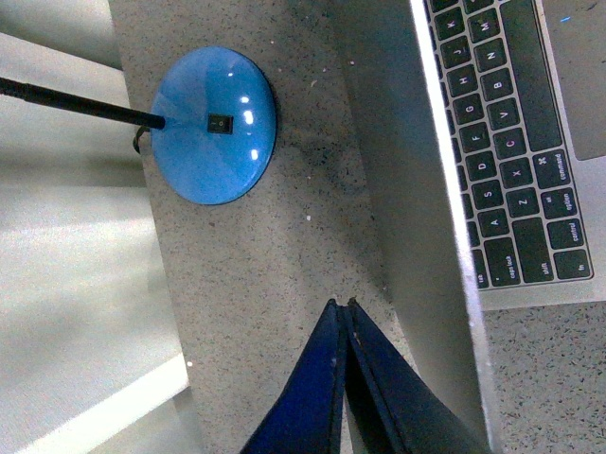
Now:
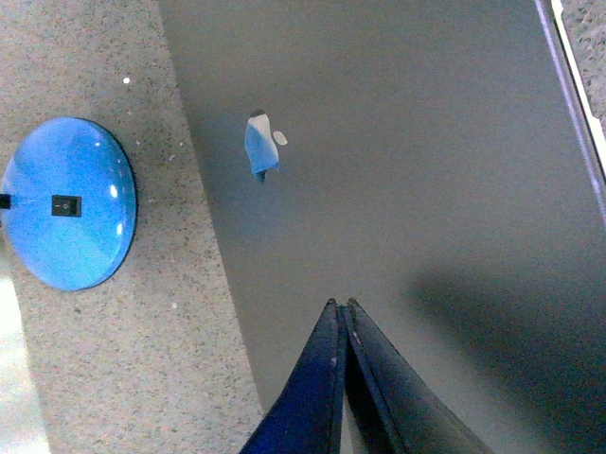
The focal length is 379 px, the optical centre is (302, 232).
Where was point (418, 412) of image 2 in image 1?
on the gripper
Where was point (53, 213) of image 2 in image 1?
[208, 130]
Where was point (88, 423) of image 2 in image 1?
[218, 321]
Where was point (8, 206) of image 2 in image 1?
[162, 126]
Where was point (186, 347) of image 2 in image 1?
[317, 255]
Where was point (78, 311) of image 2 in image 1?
[212, 224]
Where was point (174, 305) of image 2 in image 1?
[308, 217]
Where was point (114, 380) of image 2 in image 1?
[244, 285]
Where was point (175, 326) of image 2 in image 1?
[308, 236]
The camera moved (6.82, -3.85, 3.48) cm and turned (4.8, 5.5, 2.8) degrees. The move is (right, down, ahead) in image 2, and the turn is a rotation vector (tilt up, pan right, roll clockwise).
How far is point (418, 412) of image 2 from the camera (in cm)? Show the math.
Same point in image 1: it moves with the camera, so can't triangulate
Depth ≈ 6.3 cm
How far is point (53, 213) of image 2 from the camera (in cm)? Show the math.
Same point in image 1: (208, 130)
Lens distortion: small
Without the rotation = (208, 130) rotated by (-4.8, -5.5, -2.8) degrees = (166, 167)
Disparity in x = 166 − 53 = 113 px
Pixels from centre = 166 − 302 = -136 px
Depth = (focal length × move right − pixels from centre × move ahead) ÷ disparity = (379 × 6.82 − (-136) × 3.48) ÷ 113 = (2584.78 − (-473.28)) ÷ 113 = 3058.06 ÷ 113 = 27.1 cm
